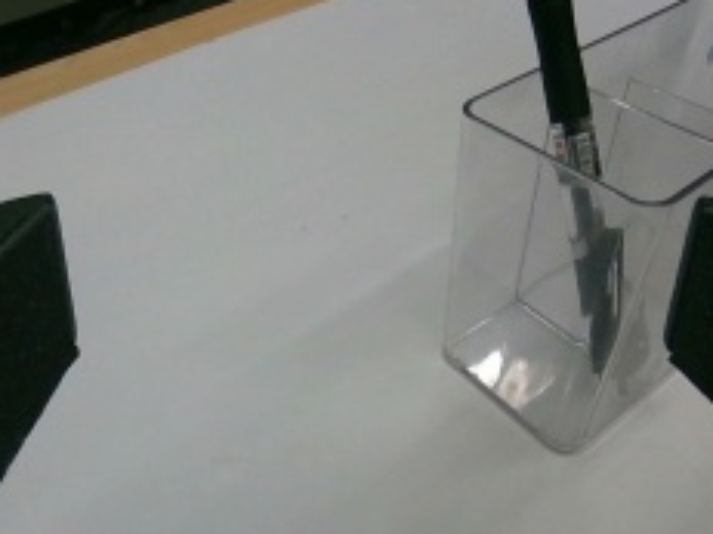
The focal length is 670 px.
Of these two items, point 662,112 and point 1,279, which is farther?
point 662,112

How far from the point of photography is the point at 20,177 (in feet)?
1.126

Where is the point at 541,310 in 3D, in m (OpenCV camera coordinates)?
(0.052, 0.012, 0.193)

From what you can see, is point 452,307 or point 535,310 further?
point 452,307

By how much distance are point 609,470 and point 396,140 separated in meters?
0.203

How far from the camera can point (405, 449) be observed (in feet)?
0.729

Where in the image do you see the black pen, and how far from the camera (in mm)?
[566, 78], 148 mm

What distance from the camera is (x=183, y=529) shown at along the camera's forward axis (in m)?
0.203

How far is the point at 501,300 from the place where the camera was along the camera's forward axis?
20.6 centimetres

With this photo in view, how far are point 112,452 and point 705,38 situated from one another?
0.825 feet

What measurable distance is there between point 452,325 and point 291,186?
5.08 inches

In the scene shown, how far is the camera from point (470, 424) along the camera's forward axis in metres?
0.229

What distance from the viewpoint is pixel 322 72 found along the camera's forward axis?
1.374 ft

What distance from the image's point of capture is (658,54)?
0.774ft

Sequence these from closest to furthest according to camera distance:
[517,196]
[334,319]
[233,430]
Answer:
[517,196]
[233,430]
[334,319]

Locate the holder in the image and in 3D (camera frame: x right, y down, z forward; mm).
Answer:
(606, 239), at (59, -7, 161)

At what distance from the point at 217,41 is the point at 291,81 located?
0.083 metres

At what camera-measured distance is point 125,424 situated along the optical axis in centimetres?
23.1

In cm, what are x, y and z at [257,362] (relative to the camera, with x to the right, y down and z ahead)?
(-3.7, 3.6, 25.0)
